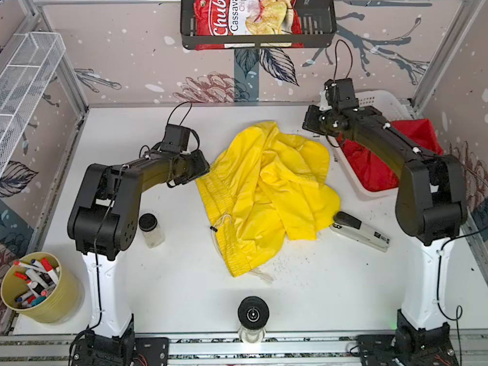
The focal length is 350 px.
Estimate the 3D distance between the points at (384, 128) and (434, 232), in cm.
20.6
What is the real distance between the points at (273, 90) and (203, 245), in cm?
60.9
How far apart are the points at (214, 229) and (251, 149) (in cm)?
25.7
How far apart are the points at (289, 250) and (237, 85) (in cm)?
60.0
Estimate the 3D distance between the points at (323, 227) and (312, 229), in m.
0.045
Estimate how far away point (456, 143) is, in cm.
107.8
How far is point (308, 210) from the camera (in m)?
0.933
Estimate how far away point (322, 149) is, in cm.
108.7
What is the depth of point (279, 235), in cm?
90.8
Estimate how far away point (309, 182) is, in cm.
96.1
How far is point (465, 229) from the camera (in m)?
0.960
